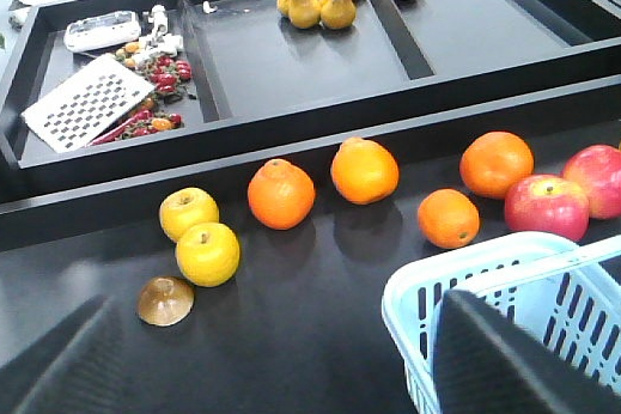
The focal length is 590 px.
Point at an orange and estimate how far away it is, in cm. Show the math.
Location: (498, 160)
Endpoints: (469, 188), (522, 139)
Span in pixels = √((522 - 469)² + (188 - 139)²) = 72 px
Real span ≈ 9.1 cm
Depth = focal length · real span / span in pixels = 590 · 9.1 / 72 = 74.6 cm
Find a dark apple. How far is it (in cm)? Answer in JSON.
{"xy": [542, 202], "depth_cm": 69.2}
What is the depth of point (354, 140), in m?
0.830
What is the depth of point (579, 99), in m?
0.886
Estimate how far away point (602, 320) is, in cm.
56.7
